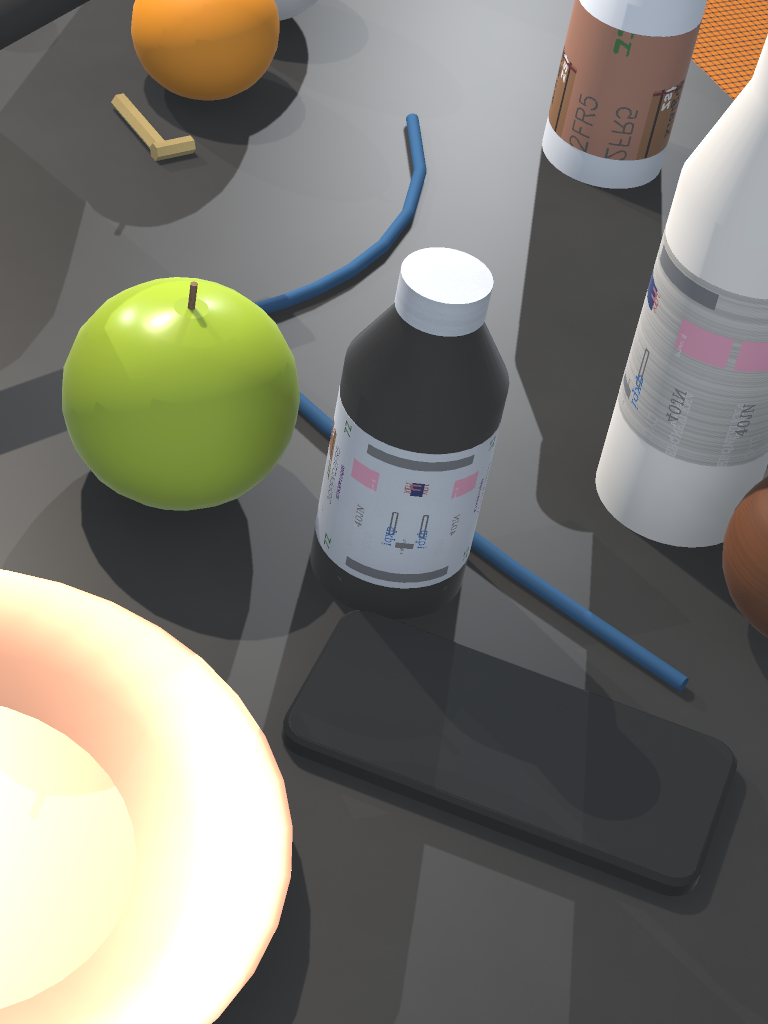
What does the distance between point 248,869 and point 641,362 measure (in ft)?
0.80

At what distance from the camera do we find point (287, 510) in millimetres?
836

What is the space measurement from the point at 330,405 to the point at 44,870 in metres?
0.25

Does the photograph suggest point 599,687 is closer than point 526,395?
Yes

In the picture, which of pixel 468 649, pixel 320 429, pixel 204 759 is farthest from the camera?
pixel 320 429

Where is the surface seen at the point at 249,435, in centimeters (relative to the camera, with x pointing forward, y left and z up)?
(78.6, 4.6, 2.6)

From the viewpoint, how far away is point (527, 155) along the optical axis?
40.69 inches

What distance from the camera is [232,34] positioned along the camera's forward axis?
0.99 m

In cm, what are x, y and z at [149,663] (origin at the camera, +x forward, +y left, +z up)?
(74.8, 7.6, -4.9)

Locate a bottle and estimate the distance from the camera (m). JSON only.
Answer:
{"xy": [412, 442], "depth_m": 0.749}

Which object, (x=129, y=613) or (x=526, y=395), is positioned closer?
(x=129, y=613)

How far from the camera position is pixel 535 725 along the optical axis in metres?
0.76

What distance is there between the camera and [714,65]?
2.78 m

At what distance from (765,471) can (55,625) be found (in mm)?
294

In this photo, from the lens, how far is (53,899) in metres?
0.69

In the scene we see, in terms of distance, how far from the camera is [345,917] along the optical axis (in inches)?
27.70

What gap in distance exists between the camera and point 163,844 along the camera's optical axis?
705mm

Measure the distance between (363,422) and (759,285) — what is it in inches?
5.57
